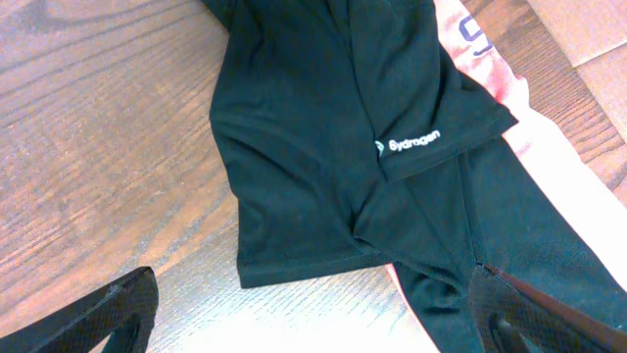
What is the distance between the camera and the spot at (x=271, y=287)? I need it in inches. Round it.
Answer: 12 in
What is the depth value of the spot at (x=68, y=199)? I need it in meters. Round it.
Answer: 0.29 m
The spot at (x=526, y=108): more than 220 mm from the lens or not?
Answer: yes
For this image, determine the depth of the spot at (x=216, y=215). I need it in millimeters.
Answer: 302 mm
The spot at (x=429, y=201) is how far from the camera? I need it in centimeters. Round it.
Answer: 30 cm
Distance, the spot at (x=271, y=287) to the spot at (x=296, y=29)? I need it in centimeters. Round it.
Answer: 25 cm
